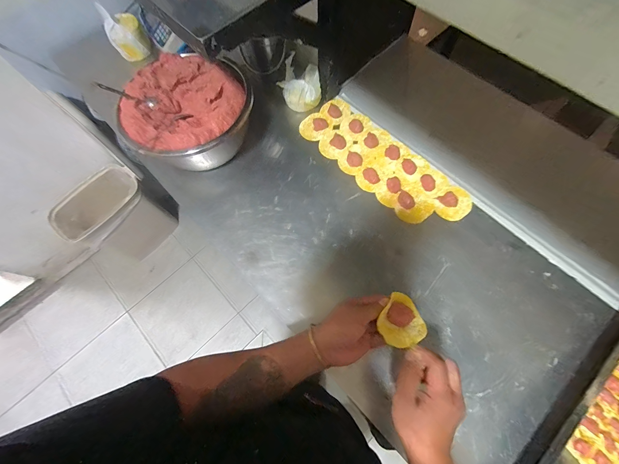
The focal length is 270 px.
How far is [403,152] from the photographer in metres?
0.651

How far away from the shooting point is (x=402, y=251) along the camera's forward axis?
575mm

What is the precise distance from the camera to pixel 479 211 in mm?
595

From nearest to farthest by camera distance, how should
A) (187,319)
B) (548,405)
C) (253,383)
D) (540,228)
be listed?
(253,383) → (548,405) → (540,228) → (187,319)

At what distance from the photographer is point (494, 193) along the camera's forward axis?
0.769 metres

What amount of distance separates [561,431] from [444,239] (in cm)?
35.3

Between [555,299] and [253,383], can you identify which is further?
[555,299]

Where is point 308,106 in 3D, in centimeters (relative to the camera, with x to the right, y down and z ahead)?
(-0.3, -31.8, 67.9)

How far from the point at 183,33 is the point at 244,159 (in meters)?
0.270

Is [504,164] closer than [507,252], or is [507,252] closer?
[507,252]

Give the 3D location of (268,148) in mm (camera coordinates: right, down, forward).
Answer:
(-100, -203, 659)

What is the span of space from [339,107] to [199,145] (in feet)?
1.241

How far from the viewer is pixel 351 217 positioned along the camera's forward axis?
60.1 cm

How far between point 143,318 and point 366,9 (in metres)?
1.481

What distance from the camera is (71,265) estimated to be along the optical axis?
52.03 inches

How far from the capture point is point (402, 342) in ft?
1.308

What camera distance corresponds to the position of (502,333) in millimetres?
513

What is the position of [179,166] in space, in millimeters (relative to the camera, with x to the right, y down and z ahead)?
(-279, -140, 579)

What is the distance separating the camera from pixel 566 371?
48.6 cm

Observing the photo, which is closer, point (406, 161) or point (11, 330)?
point (406, 161)

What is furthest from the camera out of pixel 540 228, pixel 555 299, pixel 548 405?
pixel 540 228

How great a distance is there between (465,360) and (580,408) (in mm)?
166

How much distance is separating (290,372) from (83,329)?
1595 mm
